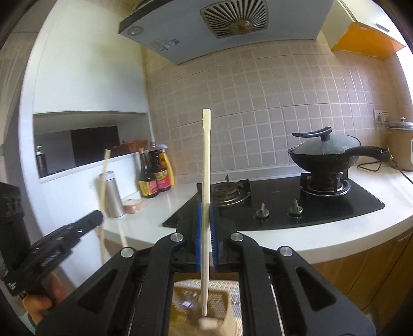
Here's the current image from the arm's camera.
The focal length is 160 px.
closer to camera: the white counter seen at (323, 232) or the lidded black wok seen at (325, 153)? Answer in JSON. -> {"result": "white counter"}
Measured from the camera, is the metal flask seen at (113, 194) farther than the tan utensil basket seen at (225, 297)? Answer in JSON. -> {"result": true}
Report the depth difference of the spot at pixel (146, 57) with respect to the spot at pixel (103, 78). Give it in inches. Answer in JSON. -> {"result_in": 11.7}
Answer this for the image: the spot at pixel (299, 129) closer to the camera than the spot at pixel (172, 72)? Answer in JSON. -> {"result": true}
distance the lidded black wok seen at (325, 153) and the white counter seen at (323, 232)
Give it in inches. Answer in JSON. -> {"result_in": 9.3}
